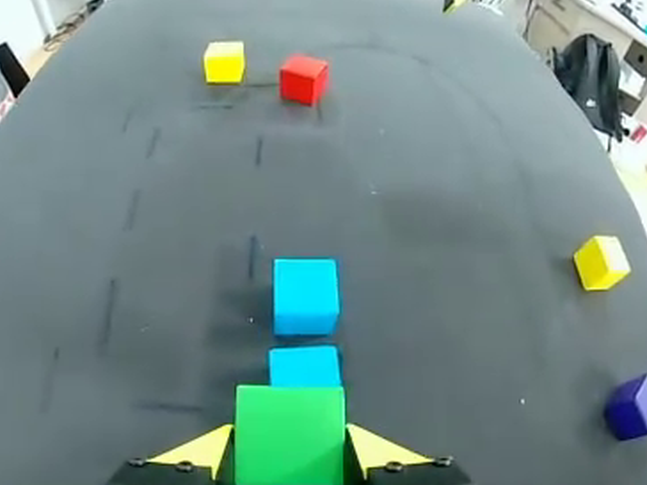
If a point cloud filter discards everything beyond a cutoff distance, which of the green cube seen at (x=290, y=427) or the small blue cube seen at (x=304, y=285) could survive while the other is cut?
The green cube
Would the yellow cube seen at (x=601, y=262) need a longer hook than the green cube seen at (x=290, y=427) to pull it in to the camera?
Yes
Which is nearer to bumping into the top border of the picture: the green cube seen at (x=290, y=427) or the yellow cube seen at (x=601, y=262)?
The yellow cube
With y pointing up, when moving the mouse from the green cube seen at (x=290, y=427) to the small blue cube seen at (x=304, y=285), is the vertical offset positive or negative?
Positive
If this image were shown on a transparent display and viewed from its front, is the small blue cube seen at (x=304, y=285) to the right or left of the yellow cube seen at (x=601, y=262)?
Left
